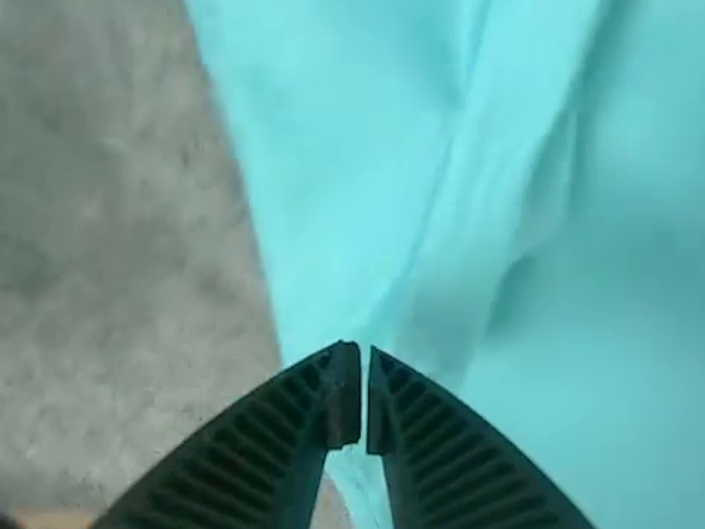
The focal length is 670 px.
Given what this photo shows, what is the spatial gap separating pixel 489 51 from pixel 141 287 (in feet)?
0.367

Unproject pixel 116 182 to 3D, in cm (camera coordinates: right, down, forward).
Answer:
(-5.9, -2.1, 17.2)

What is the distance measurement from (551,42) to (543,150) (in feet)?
0.073

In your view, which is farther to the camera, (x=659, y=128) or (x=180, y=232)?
(x=180, y=232)

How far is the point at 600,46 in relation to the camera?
133mm

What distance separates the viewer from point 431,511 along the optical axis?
89 mm

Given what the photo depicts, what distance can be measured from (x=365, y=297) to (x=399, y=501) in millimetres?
76

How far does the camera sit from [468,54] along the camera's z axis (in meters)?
0.138

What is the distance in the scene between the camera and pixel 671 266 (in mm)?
153

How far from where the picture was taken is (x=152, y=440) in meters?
0.220

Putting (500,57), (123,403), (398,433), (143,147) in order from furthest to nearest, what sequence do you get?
(123,403), (143,147), (500,57), (398,433)

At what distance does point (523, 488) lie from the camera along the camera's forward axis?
3.63 inches

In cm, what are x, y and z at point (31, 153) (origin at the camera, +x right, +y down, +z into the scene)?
(-7.8, -2.7, 17.1)

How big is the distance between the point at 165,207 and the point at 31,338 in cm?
6.3

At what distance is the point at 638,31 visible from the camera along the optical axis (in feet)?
0.432

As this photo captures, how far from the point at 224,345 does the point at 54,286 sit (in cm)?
4.8

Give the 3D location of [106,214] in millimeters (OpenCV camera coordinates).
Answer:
(-63, -13, 178)

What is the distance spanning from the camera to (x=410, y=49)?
0.140m

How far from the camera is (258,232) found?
17.1 centimetres

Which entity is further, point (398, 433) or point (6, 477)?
point (6, 477)

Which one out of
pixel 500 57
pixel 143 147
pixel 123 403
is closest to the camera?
pixel 500 57

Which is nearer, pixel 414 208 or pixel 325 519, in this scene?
pixel 414 208
